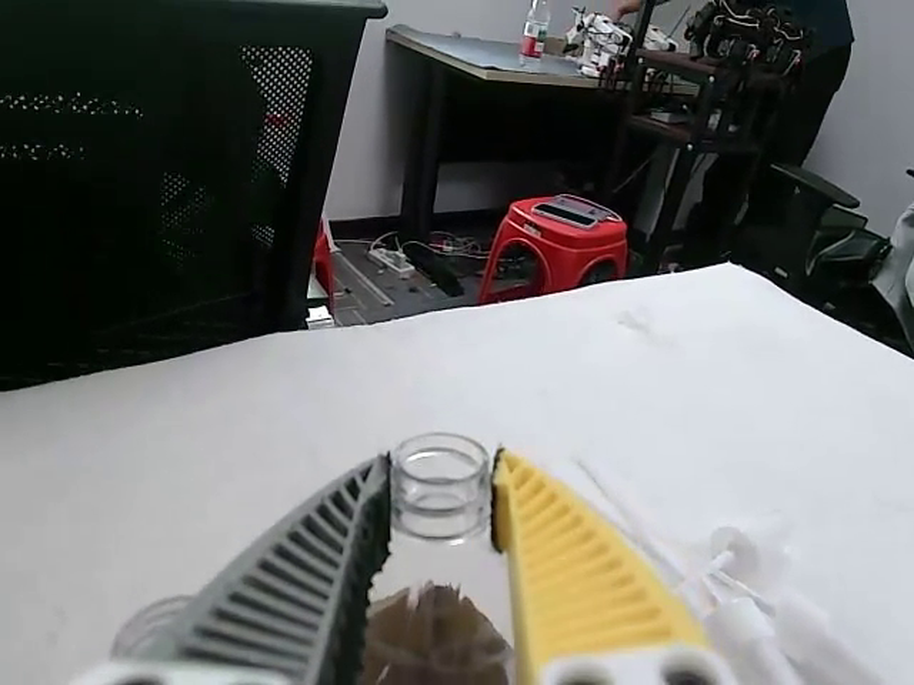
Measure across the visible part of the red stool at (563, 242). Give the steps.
Real size ≈ 32.2 cm
Endpoints: (491, 253), (625, 234)
Size in pixels = sqrt((625 - 491)^2 + (253 - 234)^2) = 135 px
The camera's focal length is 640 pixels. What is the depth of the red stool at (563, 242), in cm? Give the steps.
Depth = focal length * real size / size in pixels = 640 * 32.2 / 135 = 152.7 cm
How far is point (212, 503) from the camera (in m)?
0.263
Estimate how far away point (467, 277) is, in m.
1.879
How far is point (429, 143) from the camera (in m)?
1.953
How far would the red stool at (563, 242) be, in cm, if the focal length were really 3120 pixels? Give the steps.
Depth = focal length * real size / size in pixels = 3120 * 32.2 / 135 = 744.2 cm
